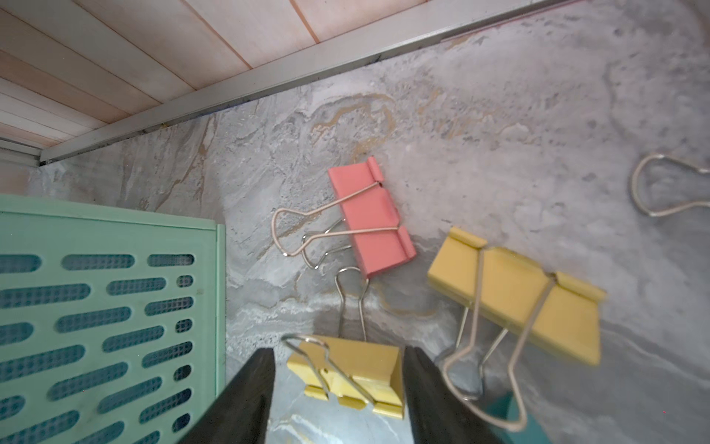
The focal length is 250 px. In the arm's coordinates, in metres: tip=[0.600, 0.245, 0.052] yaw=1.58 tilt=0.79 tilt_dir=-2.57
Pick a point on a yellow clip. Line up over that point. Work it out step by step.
Yellow clip: at (357, 369)
Where the gripper would land: (370, 341)
Error right in the picture ≈ 0.001 m
Error up in the picture ≈ -0.006 m
Picture right, in the arm's axes = (cos(yaw), sin(yaw)) = (cos(1.58), sin(1.58)) = (-0.009, 1.000)
Picture up, in the arm's axes = (-sin(yaw), cos(yaw)) = (-1.000, -0.009)
Move = error right × picture right + error up × picture up = 0.001 × (-0.009, 1.000) + (-0.006) × (-1.000, -0.009) = (0.006, 0.001) m
New position = tip + move = (0.600, 0.245) + (0.006, 0.001) = (0.606, 0.246) m
Distance to move = √(0.006² + 0.001²) = 0.006 m
Lined up before moving (within 0.02 m)? 0.006 < 0.02, so yes
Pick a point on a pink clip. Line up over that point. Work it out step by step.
Pink clip: at (371, 219)
Where the gripper would land: (370, 341)
Error right in the picture ≈ 0.006 m
Error up in the picture ≈ 0.053 m
Picture right, in the arm's axes = (cos(yaw), sin(yaw)) = (cos(1.58), sin(1.58)) = (-0.009, 1.000)
Picture up, in the arm's axes = (-sin(yaw), cos(yaw)) = (-1.000, -0.009)
Move = error right × picture right + error up × picture up = 0.006 × (-0.009, 1.000) + 0.053 × (-1.000, -0.009) = (-0.053, 0.006) m
New position = tip + move = (0.600, 0.245) + (-0.053, 0.006) = (0.547, 0.251) m
Distance to move = √((-0.053)² + 0.006²) = 0.053 m
Lined up before moving (within 0.02 m)? 0.053 ≥ 0.02, so no
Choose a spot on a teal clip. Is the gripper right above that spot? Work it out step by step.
Teal clip: at (511, 414)
Where the gripper would land: (370, 341)
Error right in the picture ≈ 0.055 m
Error up in the picture ≈ -0.018 m
Picture right, in the arm's axes = (cos(yaw), sin(yaw)) = (cos(1.58), sin(1.58)) = (-0.009, 1.000)
Picture up, in the arm's axes = (-sin(yaw), cos(yaw)) = (-1.000, -0.009)
Move = error right × picture right + error up × picture up = 0.055 × (-0.009, 1.000) + (-0.018) × (-1.000, -0.009) = (0.018, 0.055) m
New position = tip + move = (0.600, 0.245) + (0.018, 0.055) = (0.618, 0.300) m
Distance to move = √(0.018² + 0.055²) = 0.058 m
Lined up (within 0.02 m)? 0.058 ≥ 0.02, so no
